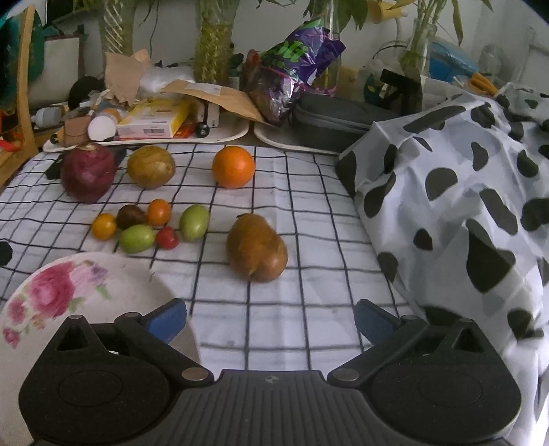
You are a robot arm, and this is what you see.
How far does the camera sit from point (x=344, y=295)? 0.225 m
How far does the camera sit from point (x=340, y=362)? 0.180 m
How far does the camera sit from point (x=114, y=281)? 0.186 m
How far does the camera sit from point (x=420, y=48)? 0.397 m
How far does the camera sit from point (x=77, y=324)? 0.065 m
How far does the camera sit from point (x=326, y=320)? 0.205 m
